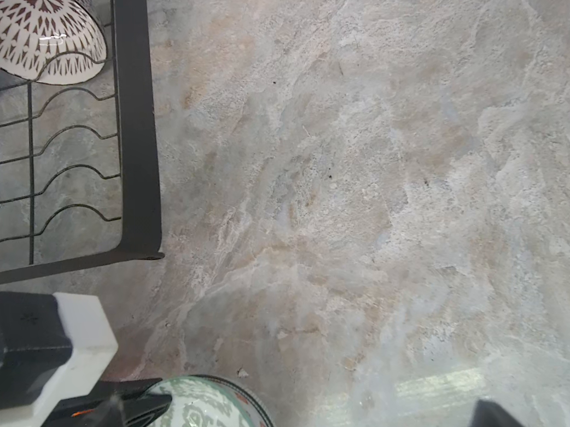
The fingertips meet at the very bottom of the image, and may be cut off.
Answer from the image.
left/right shift for the dish rack at (7, 192): left: 0.281 m
tool tip to the dish rack at (7, 192) along axis: 0.270 m
